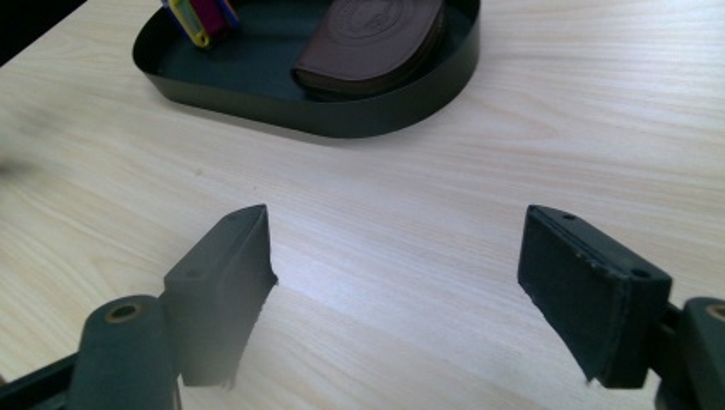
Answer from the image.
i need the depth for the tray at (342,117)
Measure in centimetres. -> 21.7 cm
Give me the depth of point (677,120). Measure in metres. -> 0.185 m
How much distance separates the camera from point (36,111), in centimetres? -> 35.8 cm
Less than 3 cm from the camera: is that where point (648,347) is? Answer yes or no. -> no
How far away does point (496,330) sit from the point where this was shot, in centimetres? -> 15.4 cm
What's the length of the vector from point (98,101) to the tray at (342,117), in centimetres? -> 26.5 cm
